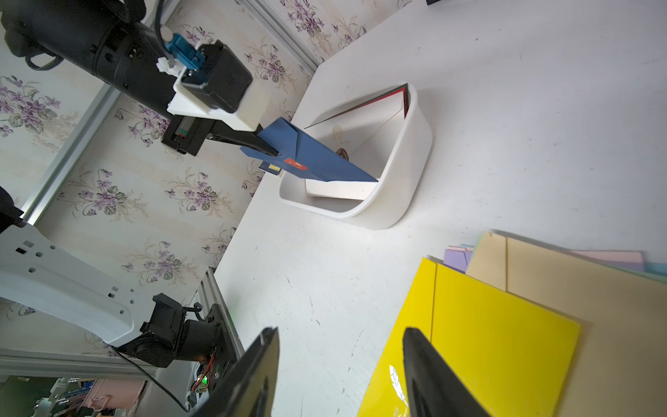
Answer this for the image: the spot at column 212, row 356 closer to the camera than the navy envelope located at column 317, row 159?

No.

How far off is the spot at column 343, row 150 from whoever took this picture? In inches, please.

About 12.9 inches.

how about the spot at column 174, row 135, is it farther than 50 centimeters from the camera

No.

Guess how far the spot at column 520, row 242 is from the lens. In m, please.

About 0.176 meters.

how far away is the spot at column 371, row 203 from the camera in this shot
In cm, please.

About 22.7 centimeters.

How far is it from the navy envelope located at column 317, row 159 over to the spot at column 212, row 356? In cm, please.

About 39.8 centimeters.

